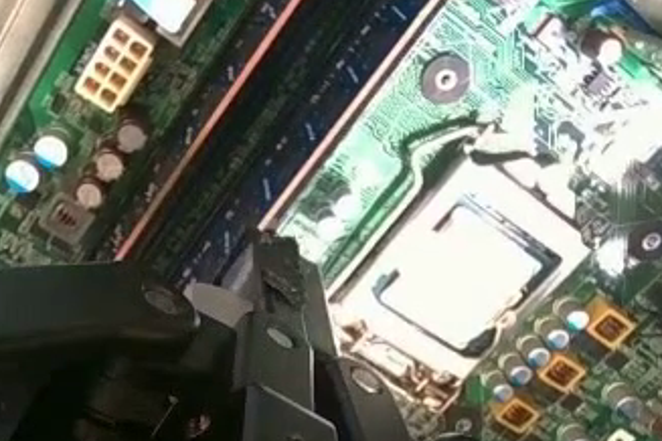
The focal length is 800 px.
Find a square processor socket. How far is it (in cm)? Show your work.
Location: (480, 249)
Edges: (388, 341), (534, 195)
Span in pixels = √((534 − 388)² + (341 − 195)²) = 206 px
Actual span ≈ 5.5 cm
Distance = focal length × actual span / span in pixels = 800 × 5.5 / 206 = 21.4 cm
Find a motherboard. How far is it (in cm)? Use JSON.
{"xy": [517, 73], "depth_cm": 19.1}
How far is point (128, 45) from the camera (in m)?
0.175
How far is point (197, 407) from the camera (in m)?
0.110
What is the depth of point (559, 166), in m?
0.203
